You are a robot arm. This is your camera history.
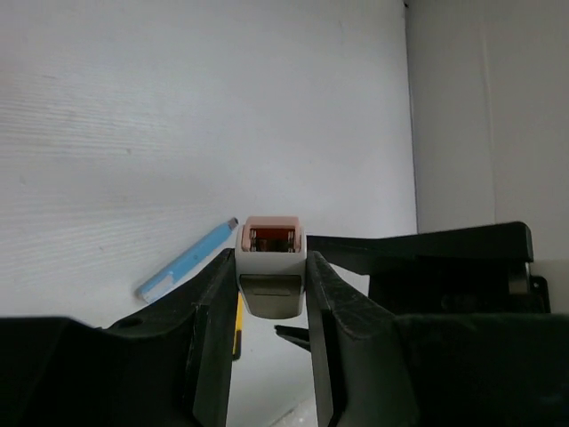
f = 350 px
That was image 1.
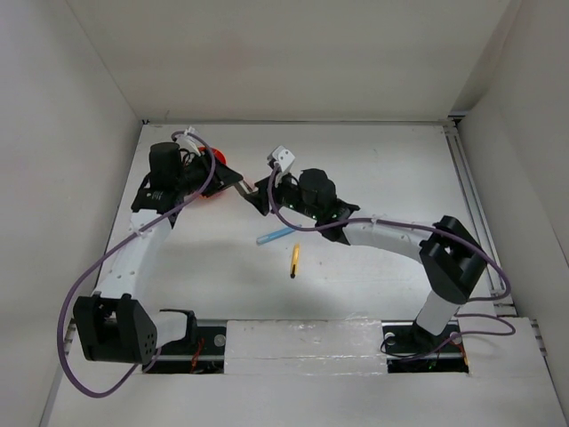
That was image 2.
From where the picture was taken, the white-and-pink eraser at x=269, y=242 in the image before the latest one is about 14.1 cm away.
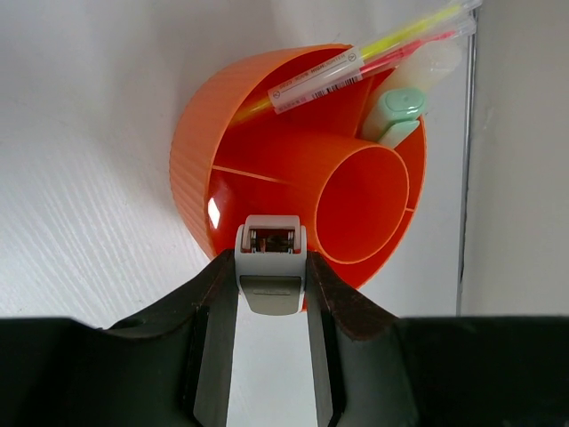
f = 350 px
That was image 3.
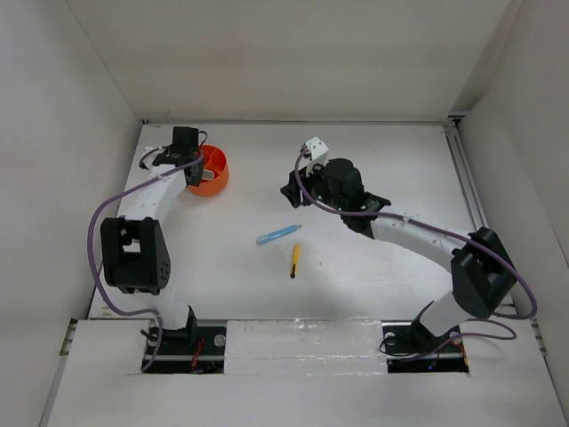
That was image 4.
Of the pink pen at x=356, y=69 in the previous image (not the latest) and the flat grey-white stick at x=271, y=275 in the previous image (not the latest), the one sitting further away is the pink pen.
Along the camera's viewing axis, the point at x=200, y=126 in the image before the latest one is 17.1 cm out.
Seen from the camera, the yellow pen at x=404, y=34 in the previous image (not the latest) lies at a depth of 15.2 cm.
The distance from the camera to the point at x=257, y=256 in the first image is 13.4 cm.
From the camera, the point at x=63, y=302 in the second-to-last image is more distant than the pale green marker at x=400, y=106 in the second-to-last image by 6.5 cm.
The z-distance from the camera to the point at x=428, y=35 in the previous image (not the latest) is 15.0 cm.
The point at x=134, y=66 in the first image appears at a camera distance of 33.0 cm.
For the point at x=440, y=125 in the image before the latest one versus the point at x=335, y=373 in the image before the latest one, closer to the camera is the point at x=335, y=373 in the image before the latest one.
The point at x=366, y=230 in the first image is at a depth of 64.4 cm.
